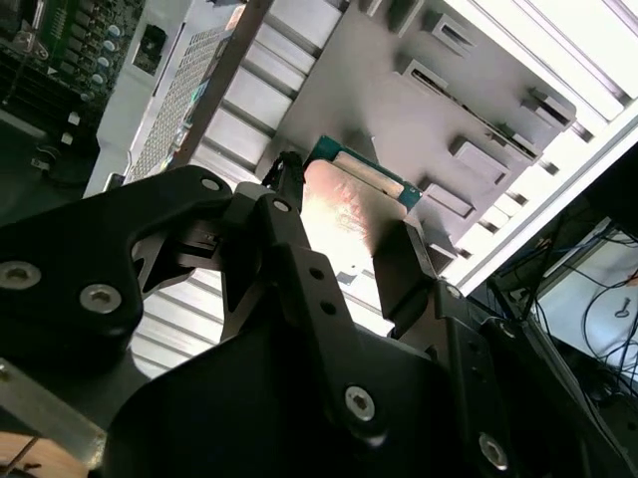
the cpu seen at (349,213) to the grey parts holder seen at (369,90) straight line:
217 mm.
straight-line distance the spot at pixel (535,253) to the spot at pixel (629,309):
468 mm.
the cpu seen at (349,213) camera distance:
153 mm.
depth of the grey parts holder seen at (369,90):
335 mm.
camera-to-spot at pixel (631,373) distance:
1614 mm.
